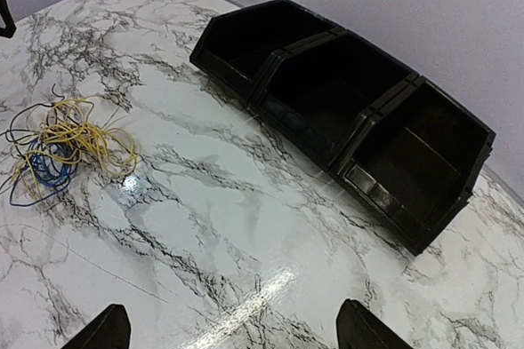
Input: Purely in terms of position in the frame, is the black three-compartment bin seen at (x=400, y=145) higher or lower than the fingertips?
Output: Higher.
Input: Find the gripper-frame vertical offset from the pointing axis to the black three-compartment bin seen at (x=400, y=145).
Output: Down 4.0 centimeters.
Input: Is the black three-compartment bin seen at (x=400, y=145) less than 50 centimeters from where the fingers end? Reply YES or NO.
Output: YES.
